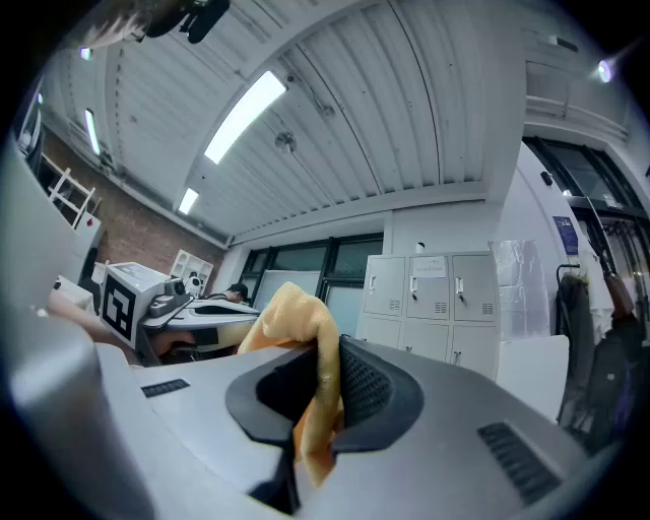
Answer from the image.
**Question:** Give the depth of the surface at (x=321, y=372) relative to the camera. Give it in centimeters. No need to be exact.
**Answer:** approx. 9 centimeters

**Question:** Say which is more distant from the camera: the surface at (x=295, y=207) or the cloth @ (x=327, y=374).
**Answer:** the surface at (x=295, y=207)

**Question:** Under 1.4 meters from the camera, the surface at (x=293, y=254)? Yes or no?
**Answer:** no

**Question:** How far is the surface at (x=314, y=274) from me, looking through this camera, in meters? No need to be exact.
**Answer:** approx. 2.54 meters

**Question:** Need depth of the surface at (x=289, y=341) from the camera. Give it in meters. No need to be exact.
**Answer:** approx. 0.10 meters

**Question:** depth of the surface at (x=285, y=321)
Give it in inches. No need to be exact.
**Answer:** approx. 4 inches

